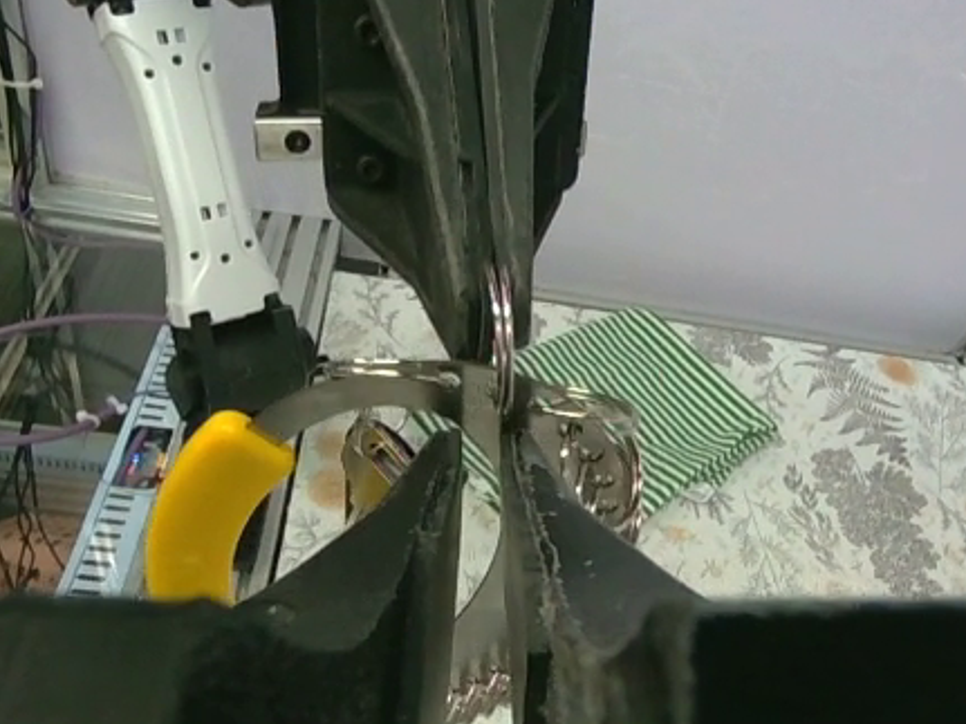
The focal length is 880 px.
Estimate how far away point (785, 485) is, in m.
0.75
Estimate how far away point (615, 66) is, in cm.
77.1
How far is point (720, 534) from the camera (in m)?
0.70
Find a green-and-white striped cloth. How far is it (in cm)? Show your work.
Position in the image: (700, 427)
Opposite edges: (584, 325), (720, 480)
Apparent size = √((720 - 584)² + (480 - 325)²) = 206 px
True size ≈ 19.2 cm
Depth = focal length · true size / apparent size = 880 · 19.2 / 206 = 82.0 cm
